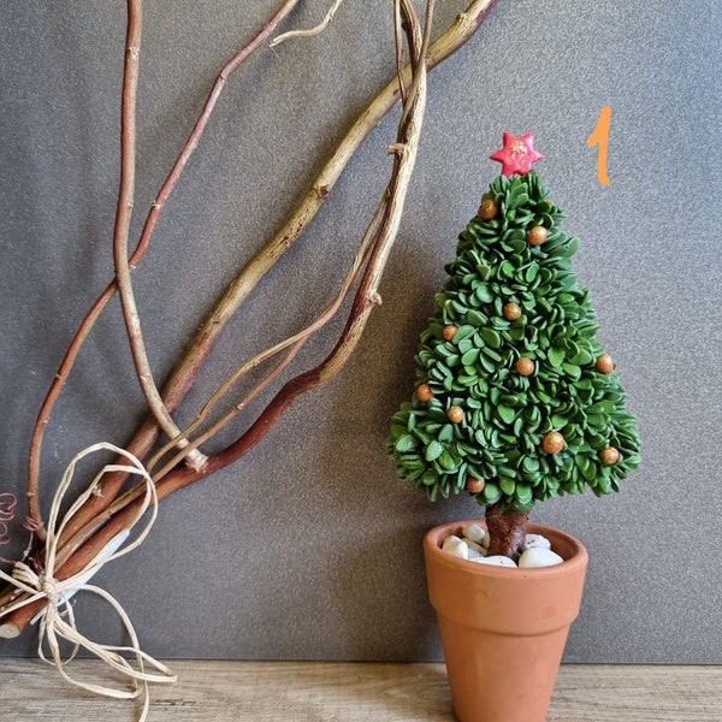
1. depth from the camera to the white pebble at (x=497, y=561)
The depth is 361 millimetres.
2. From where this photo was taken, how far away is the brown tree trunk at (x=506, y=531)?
I'd say 371 millimetres.
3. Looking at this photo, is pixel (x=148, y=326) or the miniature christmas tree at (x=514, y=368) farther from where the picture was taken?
Looks like pixel (x=148, y=326).
